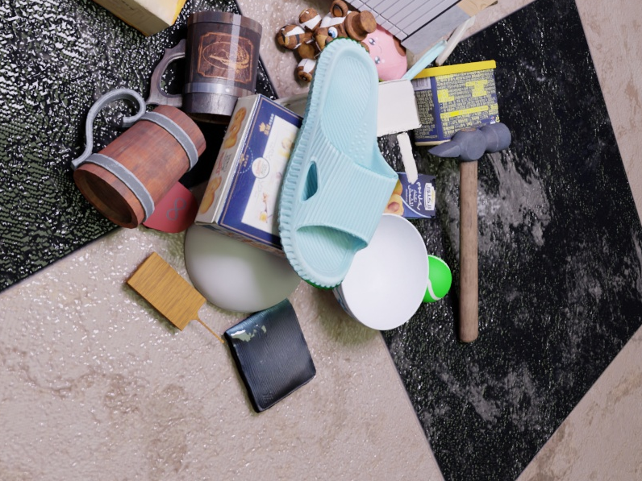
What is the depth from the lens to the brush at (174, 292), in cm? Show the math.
Opposite edges: (138, 266), (222, 343)
Physical span across the line of sight ≈ 12.3 cm
Span in pixels = √((222 - 138)² + (343 - 266)²) = 114 px
Focal length ≈ 740 px
Distance = focal length · physical span / span in pixels = 740 · 12.3 / 114 = 79.8 cm
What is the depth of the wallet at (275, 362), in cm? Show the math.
Opposite edges: (256, 312), (289, 395)
Physical span across the line of sight ≈ 10.5 cm
Span in pixels = √((289 - 256)² + (395 - 312)²) = 89 px
Distance = focal length · physical span / span in pixels = 740 · 10.5 / 89 = 87.3 cm
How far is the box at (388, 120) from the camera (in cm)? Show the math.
Opposite edges: (279, 98), (416, 179)
Physical span across the line of sight ≈ 19.1 cm
Span in pixels = √((416 - 279)² + (179 - 98)²) = 159 px
Distance = focal length · physical span / span in pixels = 740 · 19.1 / 159 = 88.9 cm
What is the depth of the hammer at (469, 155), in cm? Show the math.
Opposite edges: (499, 122), (462, 342)
Physical span across the line of sight ≈ 31.7 cm
Span in pixels = √((499 - 462)² + (342 - 122)²) = 223 px
Distance = focal length · physical span / span in pixels = 740 · 31.7 / 223 = 105.2 cm
